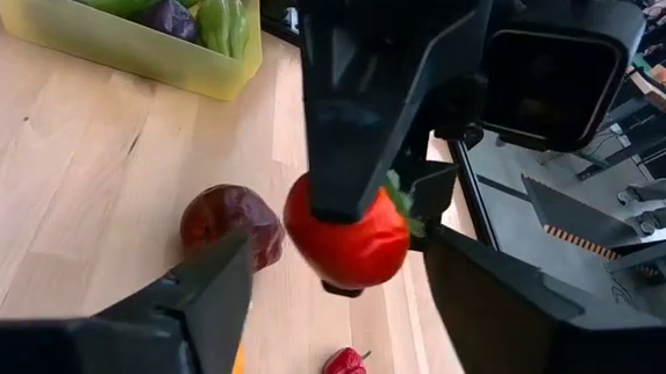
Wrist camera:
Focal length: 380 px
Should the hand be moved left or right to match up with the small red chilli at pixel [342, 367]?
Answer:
right
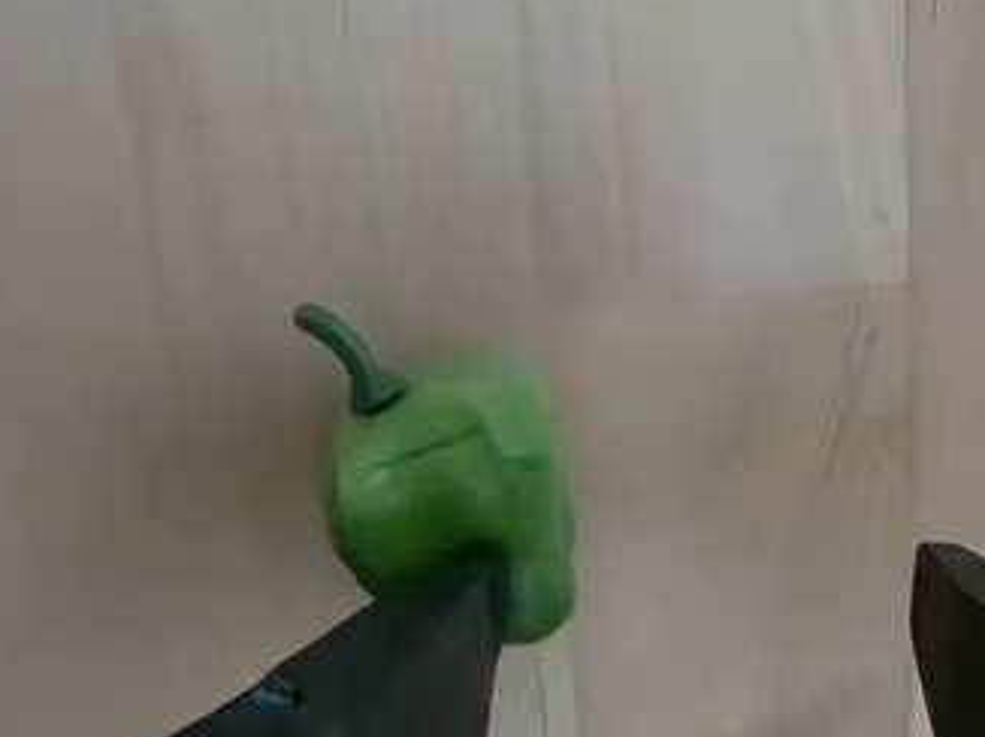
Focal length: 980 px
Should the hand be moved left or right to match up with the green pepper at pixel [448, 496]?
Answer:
left
